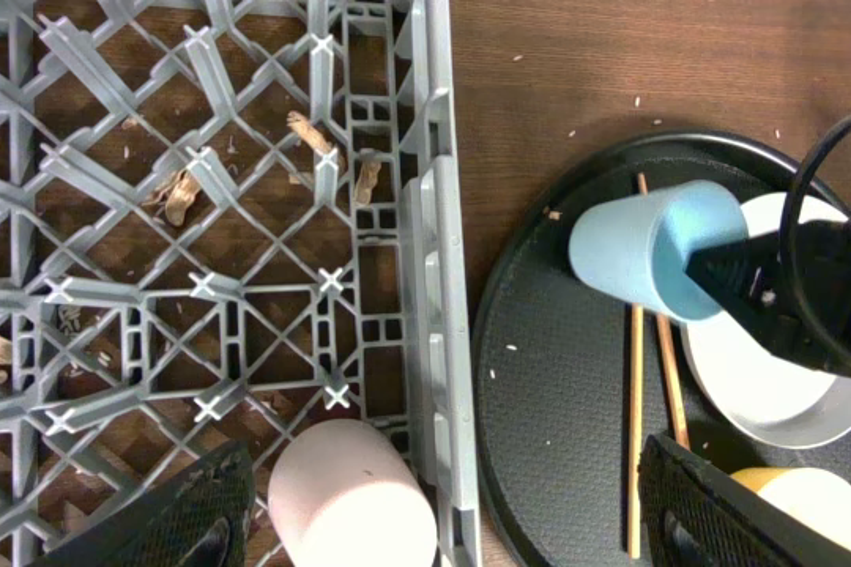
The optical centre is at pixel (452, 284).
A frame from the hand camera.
Find x, y, z, in cm, such that the small light blue cup is at the fingertip point plus (x, y, z) along the camera axes x right, y down, z forward.
Answer:
[10.3, -6.1, 17.9]
